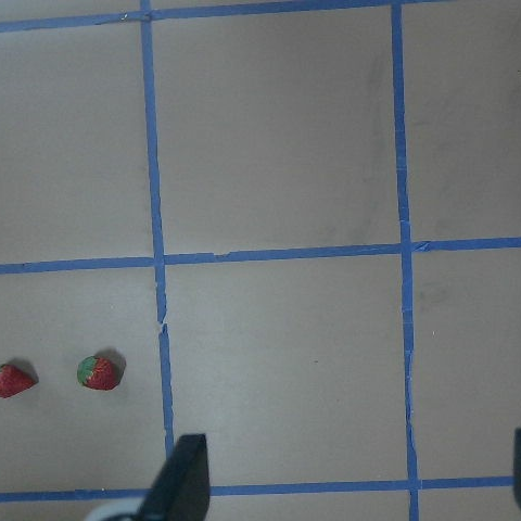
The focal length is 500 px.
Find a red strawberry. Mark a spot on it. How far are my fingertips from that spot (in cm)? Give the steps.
Where the fingertips would meet: at (357, 443), depth ≈ 16.0 cm
Red strawberry: at (8, 380), depth ≈ 48.1 cm
Ahead = object depth - fingertip depth = 48.1 - 16.0 = 32.1 cm
Right of the fingertips ≈ -31.1 cm
Down from the fingertips ≈ 5.6 cm
Total distance = sqrt(ahead^2 + right^2 + down^2) = sqrt(32.1^2 + (-31.1)^2 + 5.6^2) = 45.0 cm
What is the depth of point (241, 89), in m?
0.485
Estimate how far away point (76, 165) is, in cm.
49.2
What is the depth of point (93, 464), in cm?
50.7
